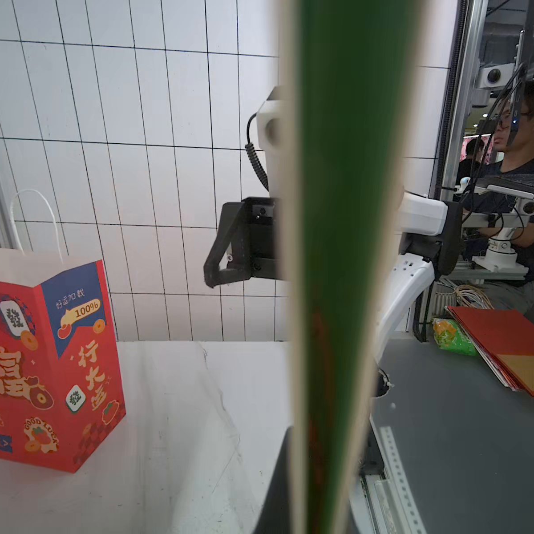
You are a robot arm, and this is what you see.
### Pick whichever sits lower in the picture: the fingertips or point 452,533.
Point 452,533.

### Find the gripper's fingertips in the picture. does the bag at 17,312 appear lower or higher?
Higher.

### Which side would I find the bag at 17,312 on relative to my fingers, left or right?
Left.

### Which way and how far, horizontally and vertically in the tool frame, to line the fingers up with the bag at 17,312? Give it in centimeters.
33.2 centimeters to the left, 11.8 centimeters down.

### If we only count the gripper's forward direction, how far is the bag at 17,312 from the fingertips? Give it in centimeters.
23.5 centimeters.

